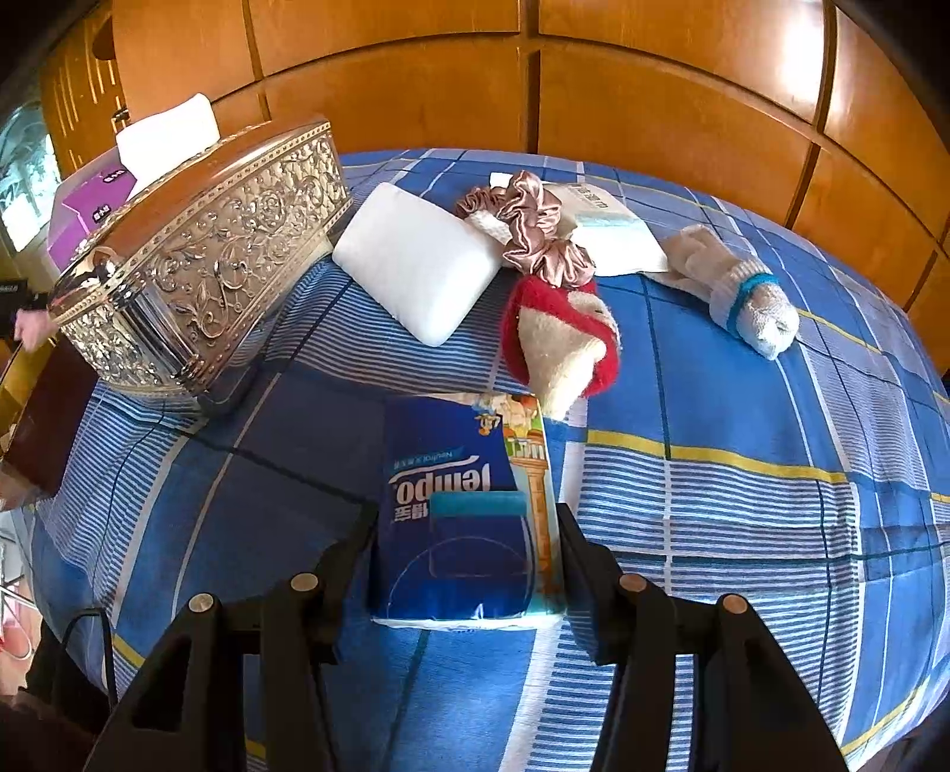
To fit around the tissue pack at (466, 553), the fingers should spread 2 inches.
From the viewpoint of this photo, the ornate silver tissue box is 4 inches away.
